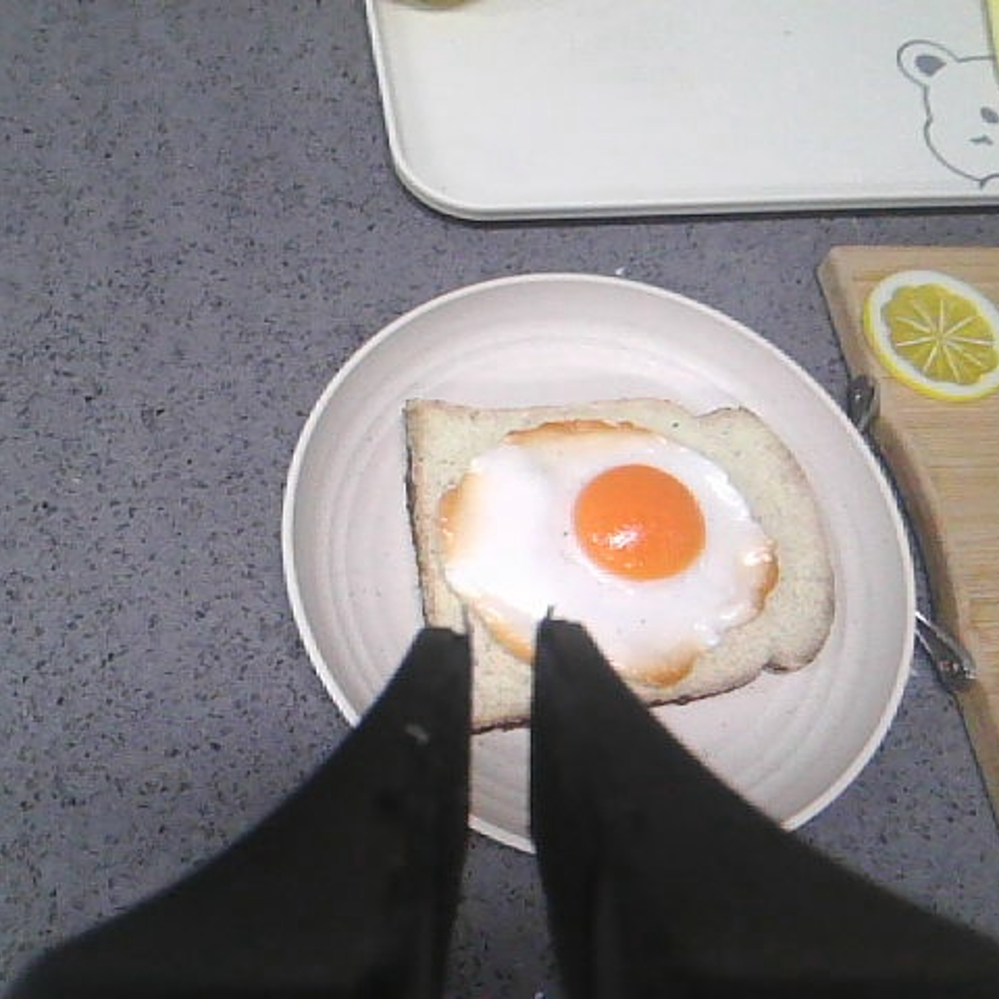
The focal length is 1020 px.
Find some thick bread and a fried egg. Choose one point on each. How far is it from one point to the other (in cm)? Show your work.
Thick bread: pixel (444, 431), depth: about 32.9 cm
Fried egg: pixel (602, 525), depth: about 31.4 cm
Difference across the image: about 5.8 cm
Depth difference = 32.9 - 31.4 = 1.5 cm
Total distance = sqrt(difference across the image^2 + depth difference^2) = sqrt(5.8^2 + 1.5^2) = 6.0 cm
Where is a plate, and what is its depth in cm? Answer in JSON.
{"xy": [531, 338], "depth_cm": 36.7}
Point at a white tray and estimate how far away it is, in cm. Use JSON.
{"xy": [531, 109], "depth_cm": 44.0}
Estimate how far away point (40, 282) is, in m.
0.358
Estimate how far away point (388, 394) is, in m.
0.342
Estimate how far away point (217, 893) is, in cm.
6.9
